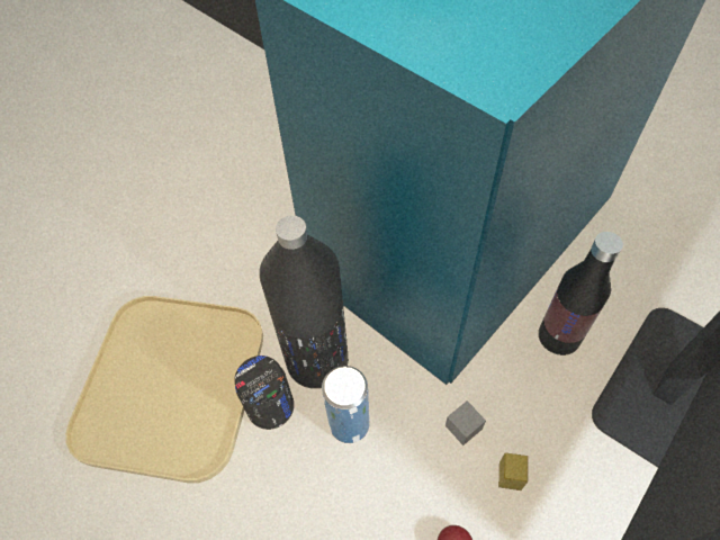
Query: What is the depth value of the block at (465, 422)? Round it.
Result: ~0.80 m
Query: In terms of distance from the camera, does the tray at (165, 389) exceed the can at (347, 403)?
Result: Yes
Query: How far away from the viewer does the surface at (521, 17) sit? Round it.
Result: ~0.52 m
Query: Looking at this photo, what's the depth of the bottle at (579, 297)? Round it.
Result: ~0.76 m
